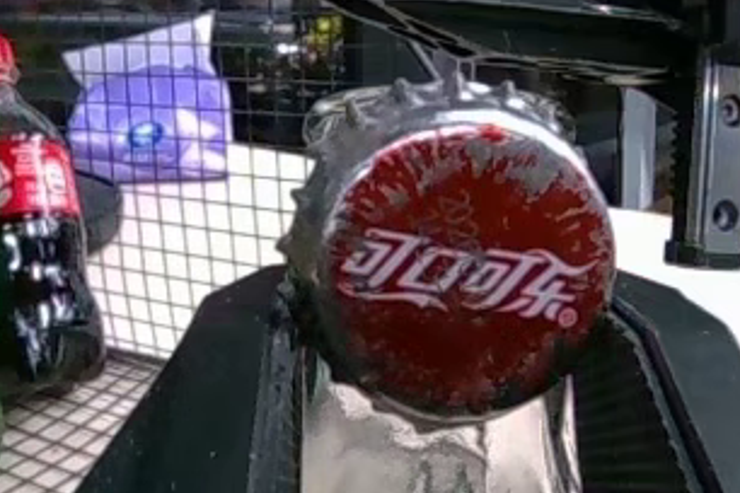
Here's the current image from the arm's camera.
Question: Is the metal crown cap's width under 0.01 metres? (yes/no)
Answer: no

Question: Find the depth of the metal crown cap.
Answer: about 0.079 metres

